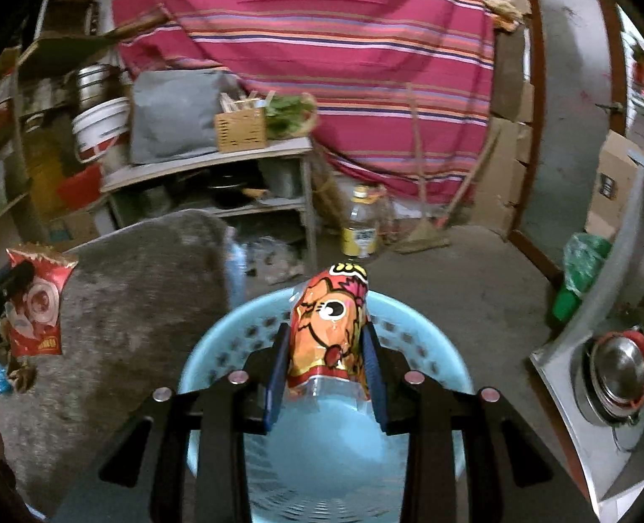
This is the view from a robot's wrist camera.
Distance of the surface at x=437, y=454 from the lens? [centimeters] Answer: 4.3 centimeters
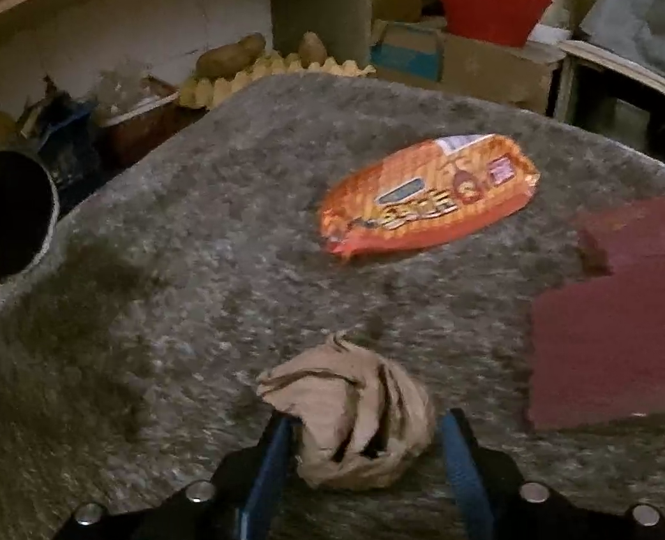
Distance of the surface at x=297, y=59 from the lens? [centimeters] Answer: 73.2 centimeters
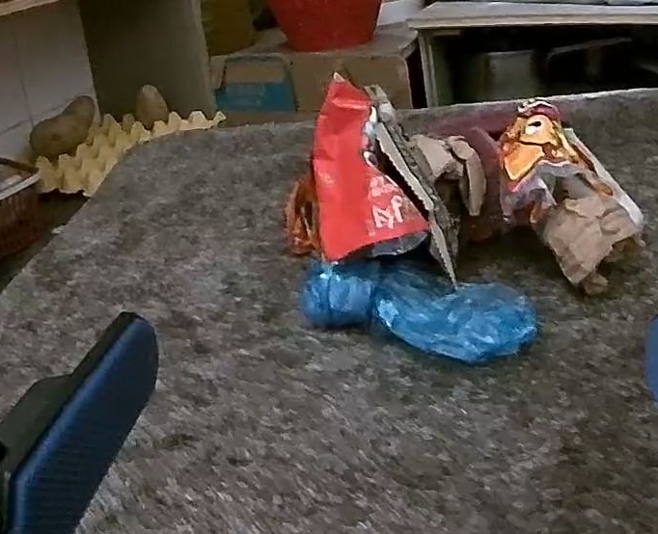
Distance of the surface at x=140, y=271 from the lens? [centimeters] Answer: 42.1 centimeters
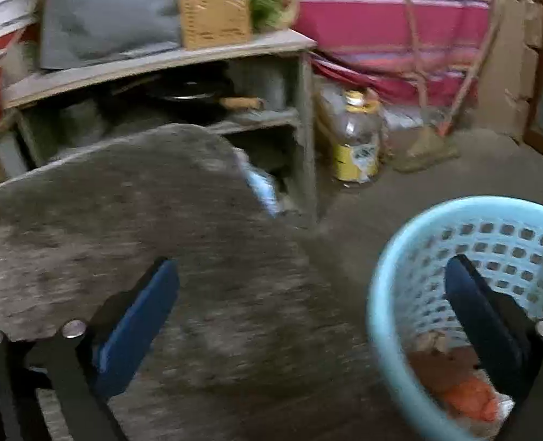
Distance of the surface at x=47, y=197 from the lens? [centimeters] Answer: 34.8 centimeters
